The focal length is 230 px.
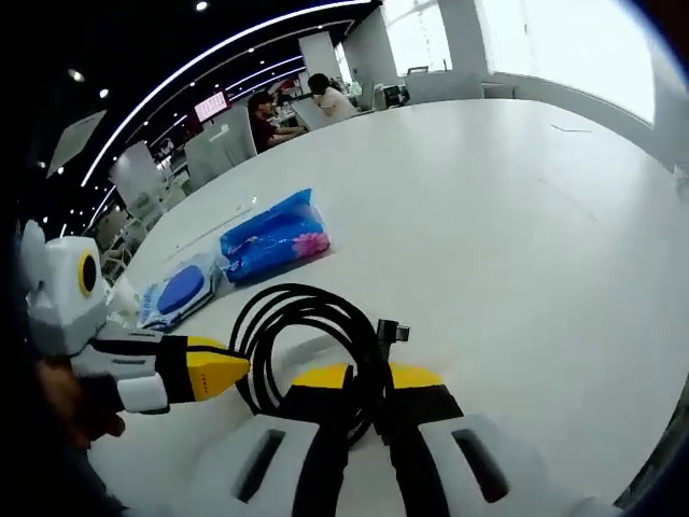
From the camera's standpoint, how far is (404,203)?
0.920ft

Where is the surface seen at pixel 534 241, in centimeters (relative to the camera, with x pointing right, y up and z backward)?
(17.6, 2.2, -18.6)

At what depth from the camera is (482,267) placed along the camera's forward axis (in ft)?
0.60

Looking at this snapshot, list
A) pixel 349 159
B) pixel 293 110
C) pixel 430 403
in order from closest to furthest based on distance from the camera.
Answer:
pixel 430 403, pixel 349 159, pixel 293 110

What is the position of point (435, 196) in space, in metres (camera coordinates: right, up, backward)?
(0.093, 0.086, -0.275)

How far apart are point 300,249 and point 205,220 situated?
0.41 metres

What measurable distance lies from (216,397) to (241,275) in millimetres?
141

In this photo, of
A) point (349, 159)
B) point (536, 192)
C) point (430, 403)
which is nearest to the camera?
point (430, 403)

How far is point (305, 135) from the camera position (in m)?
0.84

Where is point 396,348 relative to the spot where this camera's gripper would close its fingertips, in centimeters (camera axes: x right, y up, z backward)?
(1.3, -0.7, -2.9)

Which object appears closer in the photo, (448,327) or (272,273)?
(448,327)

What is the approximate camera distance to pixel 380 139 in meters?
0.51

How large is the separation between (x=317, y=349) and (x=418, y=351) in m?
0.08

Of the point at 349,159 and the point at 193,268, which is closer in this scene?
the point at 193,268

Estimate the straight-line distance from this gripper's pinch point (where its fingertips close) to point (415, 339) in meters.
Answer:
0.04

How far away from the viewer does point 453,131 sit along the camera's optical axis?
18.14 inches

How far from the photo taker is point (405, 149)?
420mm

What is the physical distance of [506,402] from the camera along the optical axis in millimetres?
106

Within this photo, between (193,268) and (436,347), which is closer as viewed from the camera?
(436,347)

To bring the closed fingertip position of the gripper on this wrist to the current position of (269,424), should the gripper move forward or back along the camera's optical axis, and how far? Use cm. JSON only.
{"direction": "back", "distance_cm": 7.1}

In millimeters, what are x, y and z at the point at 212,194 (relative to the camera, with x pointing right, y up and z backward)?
(-519, 235, -629)

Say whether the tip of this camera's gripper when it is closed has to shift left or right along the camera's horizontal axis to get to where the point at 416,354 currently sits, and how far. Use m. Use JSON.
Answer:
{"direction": "right", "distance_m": 0.026}

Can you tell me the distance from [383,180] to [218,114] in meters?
3.33

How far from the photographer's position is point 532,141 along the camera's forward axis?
364mm

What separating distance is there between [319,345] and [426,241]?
14.2cm

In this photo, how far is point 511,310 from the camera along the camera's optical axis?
0.489 feet

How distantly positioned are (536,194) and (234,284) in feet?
1.37
